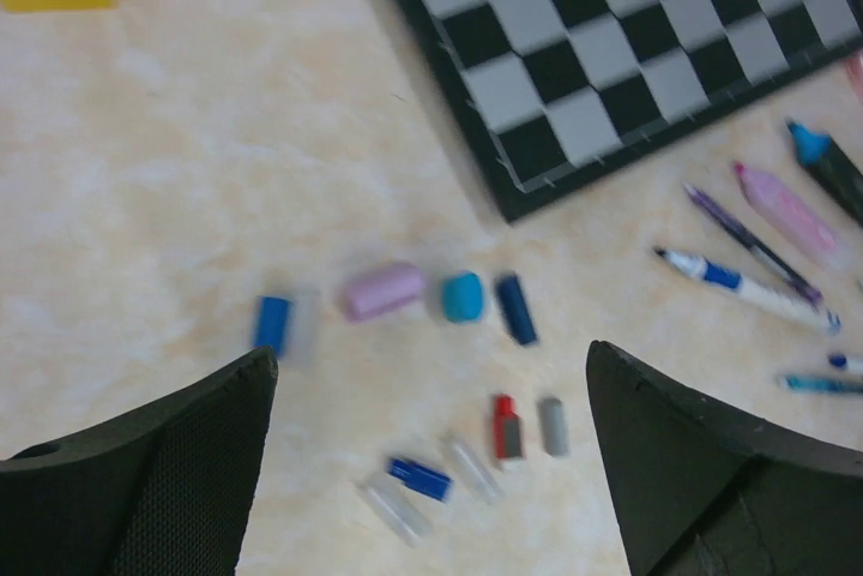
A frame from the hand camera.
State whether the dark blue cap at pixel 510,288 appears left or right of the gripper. Right
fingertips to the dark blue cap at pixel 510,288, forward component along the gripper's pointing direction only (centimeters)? ~10.6 cm
